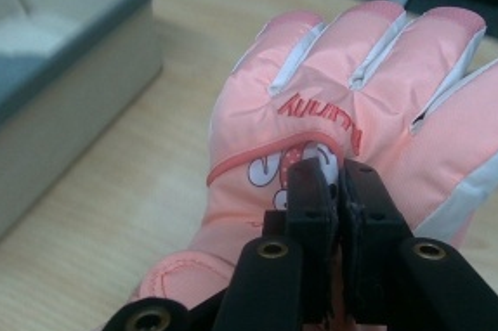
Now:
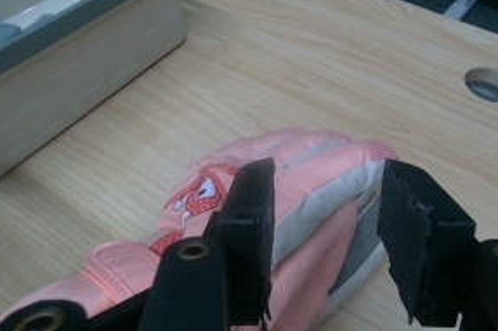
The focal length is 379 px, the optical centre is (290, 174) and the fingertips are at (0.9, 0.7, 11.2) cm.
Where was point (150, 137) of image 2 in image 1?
[147, 187]
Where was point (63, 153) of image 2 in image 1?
[49, 219]
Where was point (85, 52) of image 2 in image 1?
[65, 104]
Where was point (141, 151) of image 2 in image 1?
[141, 205]
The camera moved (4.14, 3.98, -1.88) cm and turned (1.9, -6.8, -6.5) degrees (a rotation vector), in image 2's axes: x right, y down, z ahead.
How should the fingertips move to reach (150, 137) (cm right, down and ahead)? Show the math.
In image 1: (147, 187)
Lens distortion: small
With the camera's turn undone = (147, 187) rotated by (-1.9, 6.8, 6.5) degrees = (195, 186)
Shift in y = 186 - 137 = 49 px
Pixels from centre = 186 - 174 = 12 px
Depth = (focal length × move down - pixels from centre × move ahead) / shift = (379 × 3.98 - 12 × (-1.88)) / 49 = (1508.42 - (-22.56)) / 49 = 1530.98 / 49 = 31.2 cm
Right of the camera ≈ -11.7 cm
Down from the camera ≈ -3.1 cm
From the fingertips = (right, down, depth) - fingertips = (-11.7, -3.1, 31.2) - (0.9, 0.7, 11.2) = (-12.6, -3.8, 20.0) cm
If I closed now, would that point be between the fingertips? no
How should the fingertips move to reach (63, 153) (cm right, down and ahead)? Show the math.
In image 1: (49, 219)
Lens distortion: small
With the camera's turn undone = (49, 219) rotated by (-1.9, 6.8, 6.5) degrees = (103, 205)
Shift in y = 205 - 153 = 52 px
Pixels from centre = 205 - 174 = 31 px
Depth = (focal length × move down - pixels from centre × move ahead) / shift = (379 × 3.98 - 31 × (-1.88)) / 52 = (1508.42 - (-58.28)) / 52 = 1566.7 / 52 = 30.1 cm
Right of the camera ≈ -18.2 cm
Down from the camera ≈ -1.7 cm
From the fingertips = (right, down, depth) - fingertips = (-18.2, -1.7, 30.1) - (0.9, 0.7, 11.2) = (-19.1, -2.4, 18.9) cm
If I closed now, would that point be between the fingertips? no
